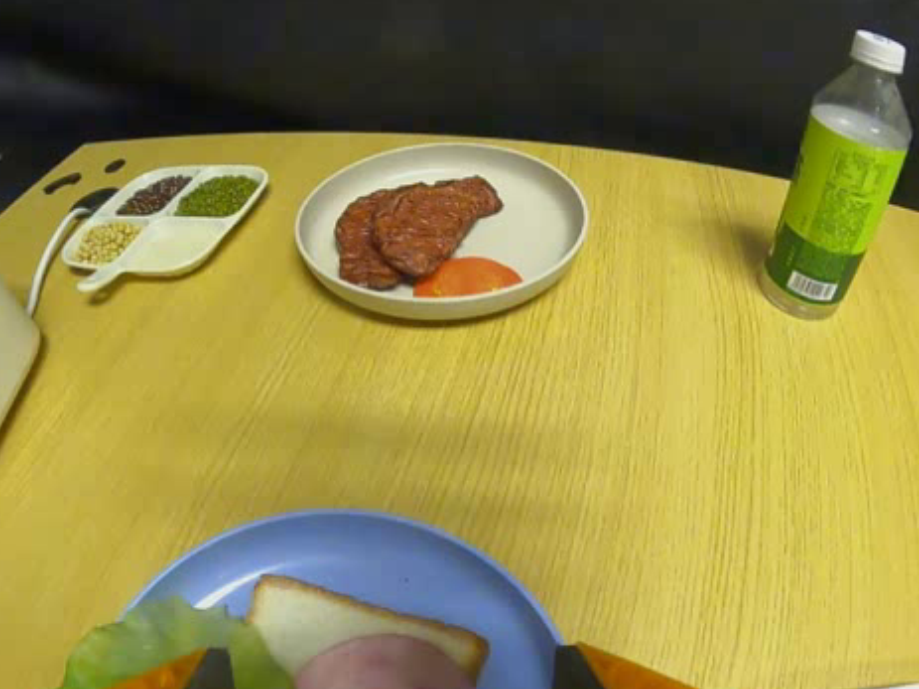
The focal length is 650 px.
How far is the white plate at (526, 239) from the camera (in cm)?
44.8
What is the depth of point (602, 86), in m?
0.51
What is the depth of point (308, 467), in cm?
32.8
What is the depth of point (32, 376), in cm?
39.8
